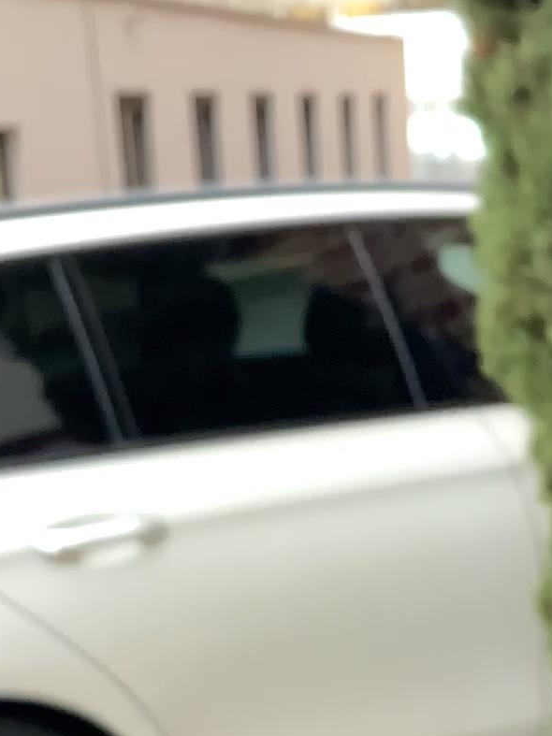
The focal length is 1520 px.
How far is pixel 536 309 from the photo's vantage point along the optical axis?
80.7 inches

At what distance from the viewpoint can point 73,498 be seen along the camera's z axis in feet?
8.42

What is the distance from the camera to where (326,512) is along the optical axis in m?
2.70

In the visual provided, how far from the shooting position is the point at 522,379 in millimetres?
2095

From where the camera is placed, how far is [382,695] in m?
2.75

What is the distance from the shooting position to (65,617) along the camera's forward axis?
2491 mm

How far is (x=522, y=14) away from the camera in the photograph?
6.32 feet

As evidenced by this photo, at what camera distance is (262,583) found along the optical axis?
2634mm
